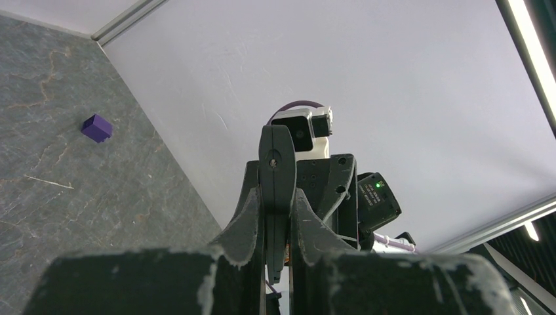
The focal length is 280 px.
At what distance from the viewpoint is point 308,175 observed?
0.898 feet

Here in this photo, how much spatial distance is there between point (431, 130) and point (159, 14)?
805mm

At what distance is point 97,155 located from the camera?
0.539m

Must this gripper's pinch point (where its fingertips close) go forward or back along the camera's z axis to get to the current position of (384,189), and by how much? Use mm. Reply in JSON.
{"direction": "forward", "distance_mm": 173}

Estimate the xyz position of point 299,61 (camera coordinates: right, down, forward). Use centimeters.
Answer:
(4.5, -26.1, 76.3)

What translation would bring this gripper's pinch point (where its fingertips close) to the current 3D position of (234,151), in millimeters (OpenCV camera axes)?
(-137, -39, 671)

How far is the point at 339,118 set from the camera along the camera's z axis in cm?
78.8

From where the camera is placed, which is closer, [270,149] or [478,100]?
[270,149]

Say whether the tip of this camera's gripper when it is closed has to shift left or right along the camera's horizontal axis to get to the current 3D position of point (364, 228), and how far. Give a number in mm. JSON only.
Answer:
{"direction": "right", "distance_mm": 94}

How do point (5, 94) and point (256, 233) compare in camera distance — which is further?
point (5, 94)

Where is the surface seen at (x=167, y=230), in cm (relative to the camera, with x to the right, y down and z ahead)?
(-25.0, 15.7, 61.2)

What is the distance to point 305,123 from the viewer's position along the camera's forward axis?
29.0 cm

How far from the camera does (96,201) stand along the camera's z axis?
48.2 centimetres

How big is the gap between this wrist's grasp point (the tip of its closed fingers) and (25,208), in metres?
0.413

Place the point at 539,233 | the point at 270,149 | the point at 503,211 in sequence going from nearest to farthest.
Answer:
1. the point at 270,149
2. the point at 503,211
3. the point at 539,233

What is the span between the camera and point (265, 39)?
29.76 inches

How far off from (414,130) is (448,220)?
0.295m

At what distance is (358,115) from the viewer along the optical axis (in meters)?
0.783

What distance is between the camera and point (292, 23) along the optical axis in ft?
2.438

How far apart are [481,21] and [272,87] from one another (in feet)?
1.837

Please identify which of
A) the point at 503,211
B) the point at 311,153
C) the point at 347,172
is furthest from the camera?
the point at 503,211

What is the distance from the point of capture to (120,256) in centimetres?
3.4

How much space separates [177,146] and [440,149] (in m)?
0.748

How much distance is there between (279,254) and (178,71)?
2.556ft

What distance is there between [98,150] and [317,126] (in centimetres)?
46.4

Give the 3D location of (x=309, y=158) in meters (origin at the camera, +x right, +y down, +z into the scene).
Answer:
(0.029, 0.000, 0.303)

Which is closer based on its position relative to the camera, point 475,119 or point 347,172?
point 347,172
